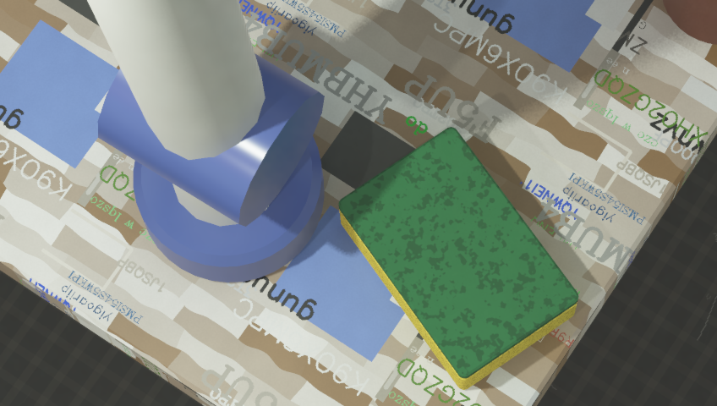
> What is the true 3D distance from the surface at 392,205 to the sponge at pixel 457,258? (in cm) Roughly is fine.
4
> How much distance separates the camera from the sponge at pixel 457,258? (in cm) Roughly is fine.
105
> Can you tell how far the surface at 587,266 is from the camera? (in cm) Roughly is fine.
107
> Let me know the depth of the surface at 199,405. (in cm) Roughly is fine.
171
